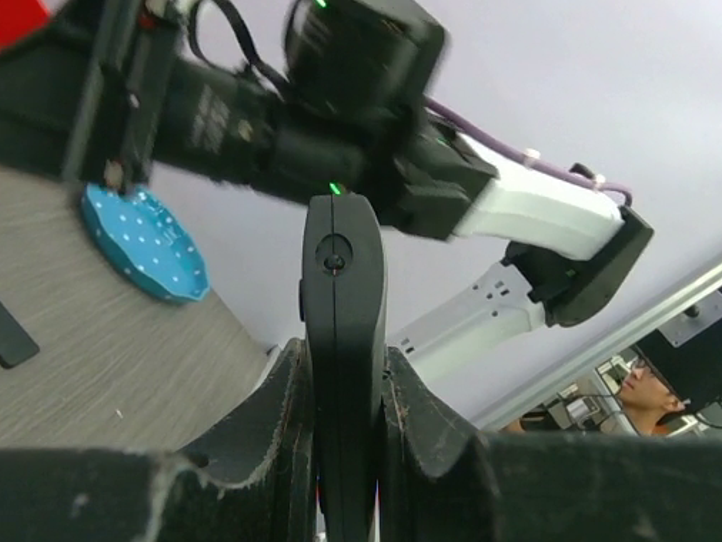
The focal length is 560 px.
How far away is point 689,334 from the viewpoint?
0.94 meters

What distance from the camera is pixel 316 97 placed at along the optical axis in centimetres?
28.0

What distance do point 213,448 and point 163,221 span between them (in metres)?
0.72

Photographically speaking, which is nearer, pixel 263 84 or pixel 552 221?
pixel 263 84

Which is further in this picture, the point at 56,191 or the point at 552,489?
the point at 56,191

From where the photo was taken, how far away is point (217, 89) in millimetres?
281

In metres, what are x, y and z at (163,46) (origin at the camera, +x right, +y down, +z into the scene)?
(-0.092, -0.104, 0.261)

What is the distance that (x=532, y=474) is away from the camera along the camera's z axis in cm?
3.3

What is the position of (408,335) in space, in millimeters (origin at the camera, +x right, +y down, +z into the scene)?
(47, 64, 547)

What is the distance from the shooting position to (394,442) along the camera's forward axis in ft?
0.27

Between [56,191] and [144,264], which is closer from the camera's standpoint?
[56,191]

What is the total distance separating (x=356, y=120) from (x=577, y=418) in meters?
0.94

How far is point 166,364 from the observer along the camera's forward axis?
0.57 m

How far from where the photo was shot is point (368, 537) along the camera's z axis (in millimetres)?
113

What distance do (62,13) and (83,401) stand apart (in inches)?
12.05

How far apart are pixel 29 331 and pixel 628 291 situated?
777 millimetres

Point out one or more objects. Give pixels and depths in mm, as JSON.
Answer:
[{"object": "remote control", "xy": [341, 268], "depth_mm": 93}]

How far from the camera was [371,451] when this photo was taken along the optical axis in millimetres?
102
